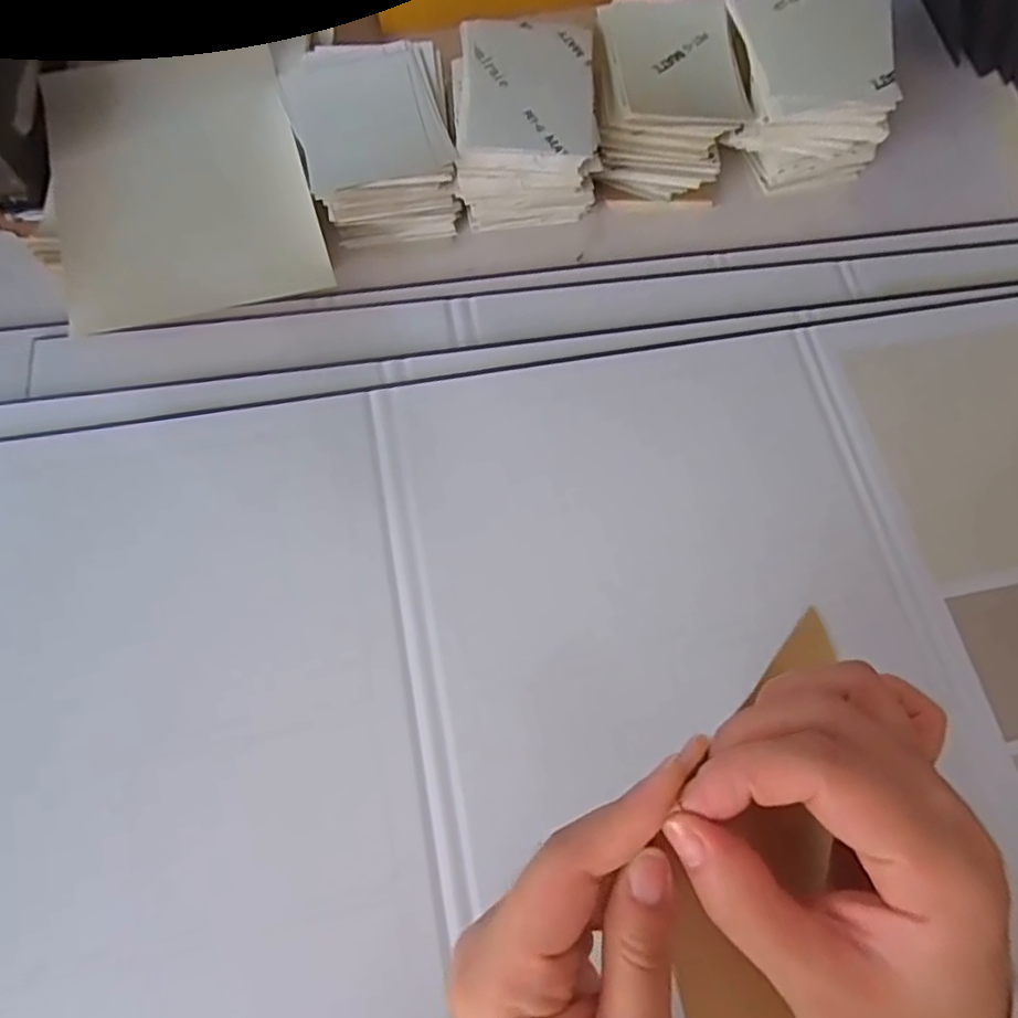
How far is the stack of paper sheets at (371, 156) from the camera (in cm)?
46.3
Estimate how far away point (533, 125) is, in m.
0.430
